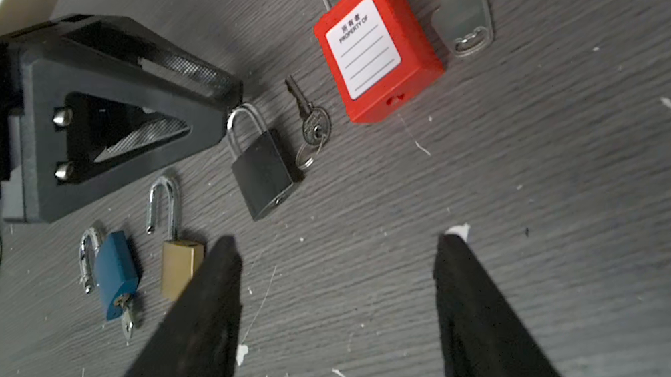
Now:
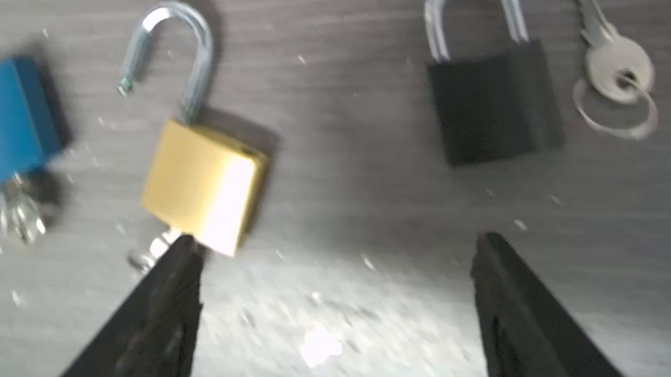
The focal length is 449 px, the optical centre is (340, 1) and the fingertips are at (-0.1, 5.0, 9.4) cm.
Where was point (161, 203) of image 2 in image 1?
[171, 287]
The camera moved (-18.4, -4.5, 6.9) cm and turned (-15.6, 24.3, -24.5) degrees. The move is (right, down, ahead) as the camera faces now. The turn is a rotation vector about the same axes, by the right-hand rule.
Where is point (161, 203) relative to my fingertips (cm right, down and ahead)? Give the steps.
In image 1: (171, 287)
Lens distortion: small
Without the rotation = (171, 287) rotated by (15.6, -24.3, 24.5) degrees = (-177, 50)
Parallax in x = -177 - 161 = -338 px
Pixels from centre = -177 - 340 = -517 px
Depth = (focal length * move right - pixels from centre * move ahead) / parallax = (449 * (-18.4) - (-517) * 6.9) / (-338) = (-8261.6 - (-3567.3)) / (-338) = -4694.3 / (-338) = 13.9 cm
Right of the camera ≈ -5.5 cm
Down from the camera ≈ 5.9 cm
From the fingertips = (right, down, depth) - fingertips = (-5.5, 5.9, 13.9) - (-0.1, 5.0, 9.4) = (-5.4, 0.9, 4.5) cm
Is that point where the fingertips would close? no
